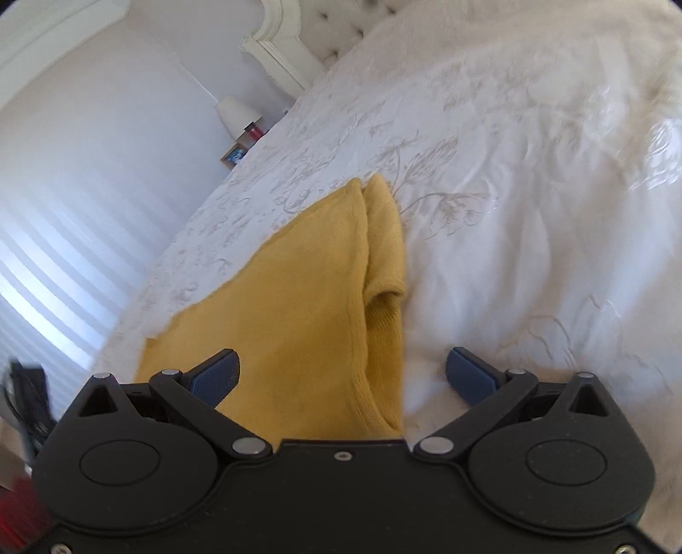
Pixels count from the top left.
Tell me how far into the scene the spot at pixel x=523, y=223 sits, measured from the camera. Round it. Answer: About 14 cm from the camera.
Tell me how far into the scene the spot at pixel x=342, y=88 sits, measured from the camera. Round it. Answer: About 74 cm from the camera.
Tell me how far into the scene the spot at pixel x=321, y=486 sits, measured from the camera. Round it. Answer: About 5 cm from the camera.
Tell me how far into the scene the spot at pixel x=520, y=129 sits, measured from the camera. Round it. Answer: About 18 cm from the camera.
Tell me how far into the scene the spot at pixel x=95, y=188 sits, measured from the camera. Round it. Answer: About 116 cm from the camera.
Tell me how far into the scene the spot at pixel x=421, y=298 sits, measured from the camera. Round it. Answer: About 16 cm from the camera.
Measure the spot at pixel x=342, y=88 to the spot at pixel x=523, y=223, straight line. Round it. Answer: I get 78 cm.
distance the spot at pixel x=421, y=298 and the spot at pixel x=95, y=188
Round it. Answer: I'd say 168 cm.
